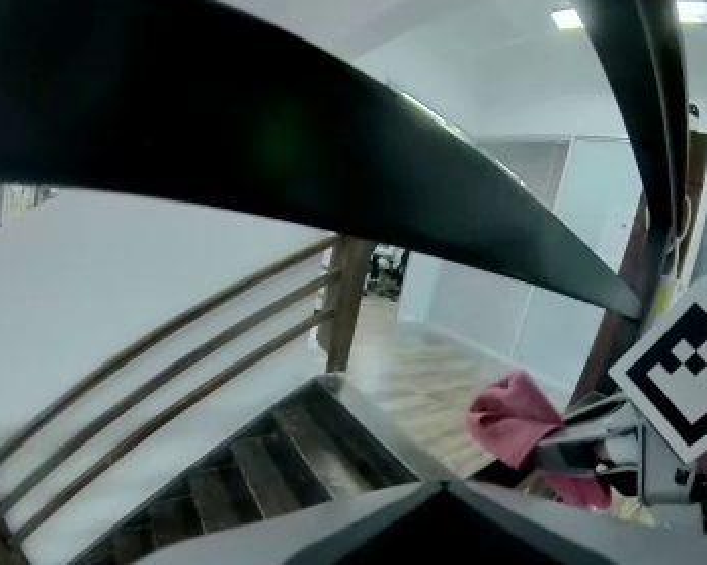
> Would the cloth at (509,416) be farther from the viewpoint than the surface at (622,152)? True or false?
false
